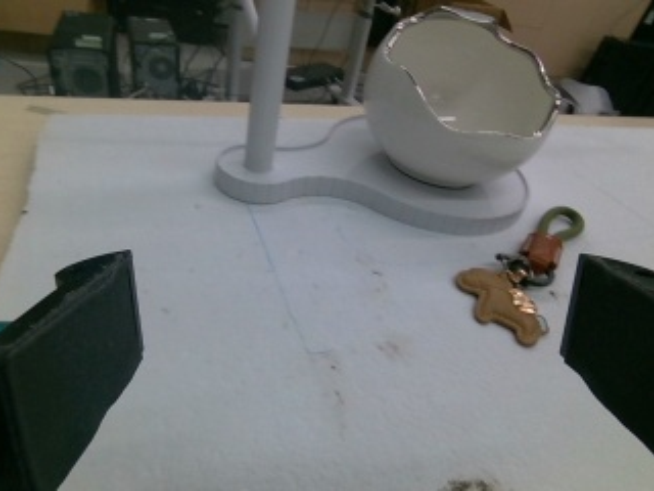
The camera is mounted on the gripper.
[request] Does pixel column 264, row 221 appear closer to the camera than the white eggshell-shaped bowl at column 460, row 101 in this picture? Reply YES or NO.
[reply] YES.
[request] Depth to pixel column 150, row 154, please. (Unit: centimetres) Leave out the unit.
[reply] 31.6
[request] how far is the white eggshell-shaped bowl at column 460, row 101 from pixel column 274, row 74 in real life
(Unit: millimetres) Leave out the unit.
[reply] 179
